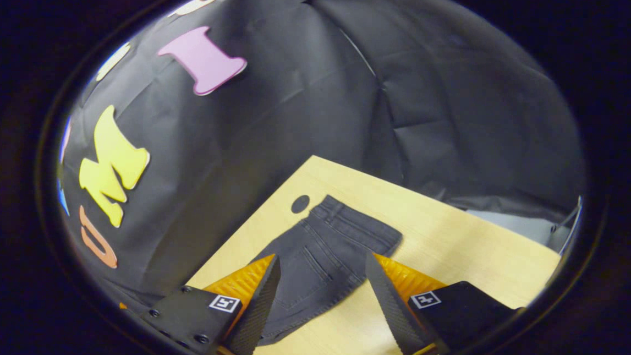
distance camera pixel (x=345, y=104) As far as I can tell, pixel (x=345, y=104) is 574 millimetres from the camera.
Out of the light wooden table at pixel (x=462, y=247) and the black cloth wall at pixel (x=297, y=93), which is closer in? Of the light wooden table at pixel (x=462, y=247) and the black cloth wall at pixel (x=297, y=93), nearest the camera position is the light wooden table.
Let me know the depth of pixel (x=446, y=112). Along the camera's viewing axis, pixel (x=446, y=112) is 497 millimetres out.
